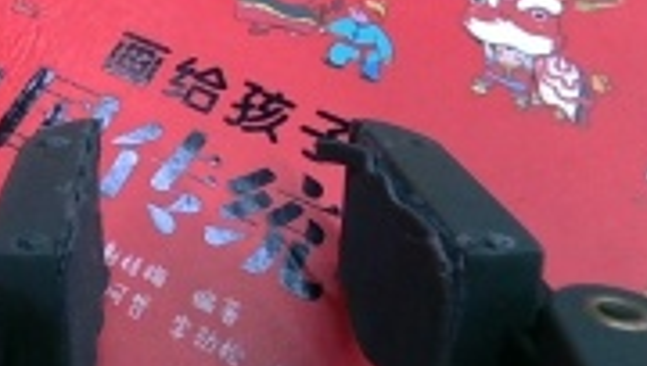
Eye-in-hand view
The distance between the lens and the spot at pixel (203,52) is 129 mm.
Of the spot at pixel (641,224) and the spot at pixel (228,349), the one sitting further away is the spot at pixel (641,224).
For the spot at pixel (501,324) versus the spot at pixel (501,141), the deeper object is the spot at pixel (501,141).
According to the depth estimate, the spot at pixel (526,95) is 136 mm from the camera.
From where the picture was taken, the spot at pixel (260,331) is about 108 mm away.
